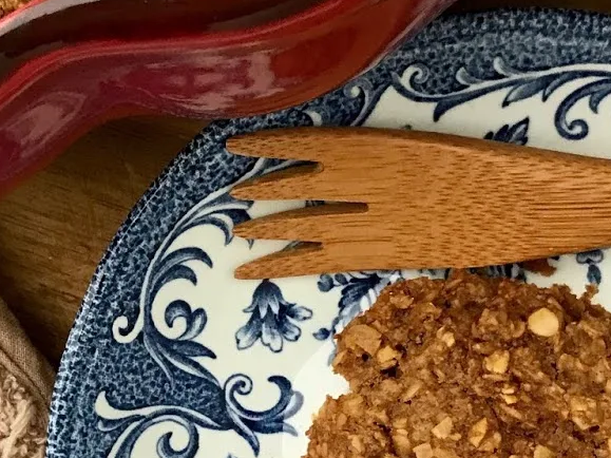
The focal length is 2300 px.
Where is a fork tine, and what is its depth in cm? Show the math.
Position in the image: (293, 224)
Opposite edges: (233, 235), (366, 208)
Size in pixels = sqrt((366 - 233)^2 + (235 - 208)^2) = 136 px
Physical size: about 2.7 cm
Depth = focal length * physical size / size in pixels = 2300 * 2.7 / 136 = 45.7 cm
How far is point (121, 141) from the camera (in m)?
0.475
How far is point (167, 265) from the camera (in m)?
0.462
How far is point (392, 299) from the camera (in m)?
0.452
